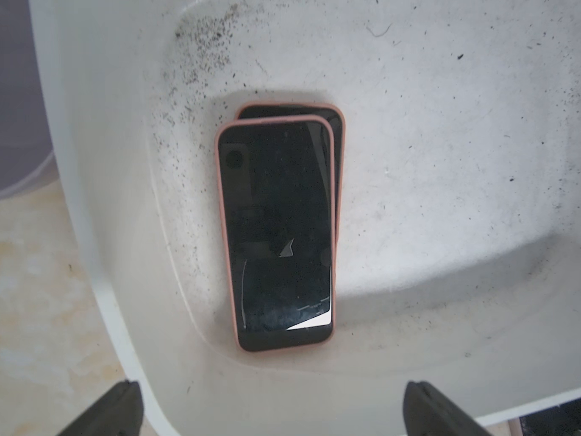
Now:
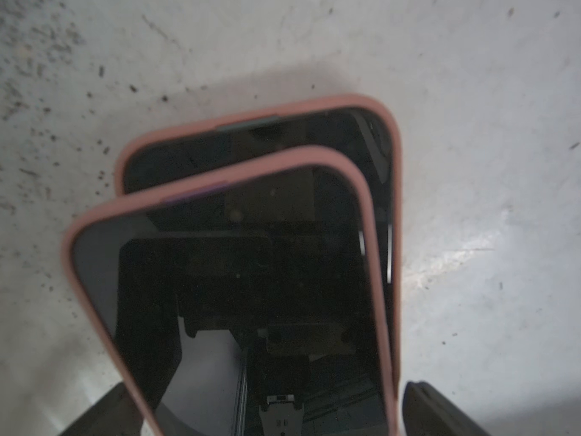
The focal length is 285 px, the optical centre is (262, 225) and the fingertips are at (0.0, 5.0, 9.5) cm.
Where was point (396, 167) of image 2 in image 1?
[342, 135]
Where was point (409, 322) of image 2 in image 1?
[343, 219]
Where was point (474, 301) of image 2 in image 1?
[373, 213]
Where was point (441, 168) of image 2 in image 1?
[360, 145]
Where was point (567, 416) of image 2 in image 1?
[416, 291]
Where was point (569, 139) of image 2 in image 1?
[408, 143]
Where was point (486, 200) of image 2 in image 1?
[378, 163]
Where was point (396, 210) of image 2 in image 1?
[341, 158]
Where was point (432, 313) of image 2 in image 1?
[354, 216]
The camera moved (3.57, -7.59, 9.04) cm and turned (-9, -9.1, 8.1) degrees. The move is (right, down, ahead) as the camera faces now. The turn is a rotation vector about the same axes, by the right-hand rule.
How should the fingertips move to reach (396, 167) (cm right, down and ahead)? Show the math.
Match in image 1: (342, 135)
Lens distortion: small, but non-square pixels can throw off triangulation
Depth by eye ~ 7.8 cm
Right of the camera = (x - centre x) * depth / focal length = (396 - 262) * 7.8 / 285 = 3.7 cm
Down from the camera = (y - centre y) * depth / focal length = (167 - 225) * 7.8 / 285 = -1.6 cm
From the fingertips = (right, down, depth) - fingertips = (3.7, -1.6, 7.8) - (0.0, 5.0, 9.5) = (3.7, -6.6, -1.7) cm
Between the fingers? no
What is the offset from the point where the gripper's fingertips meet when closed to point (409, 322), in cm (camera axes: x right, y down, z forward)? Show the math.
Match in image 1: (343, 219)
Lens distortion: small
With the camera's turn undone = (343, 219) rotated by (9, 9.1, -8.1) degrees = (392, 156)
Parallax in y = 156 - 322 = -166 px
Pixels from centre = 156 - 225 = -69 px
Depth = (focal length * move down - pixels from centre * move ahead) / parallax = (285 * (-7.59) - (-69) * 9.04) / (-166) = (-2163.15 - (-623.76)) / (-166) = -1539.39 / (-166) = 9.3 cm
Right of the camera ~ 4.8 cm
Down from the camera ~ 2.9 cm
From the fingertips = (right, down, depth) - fingertips = (4.8, 2.9, 9.3) - (0.0, 5.0, 9.5) = (4.8, -2.1, -0.2) cm
Between the fingers? no
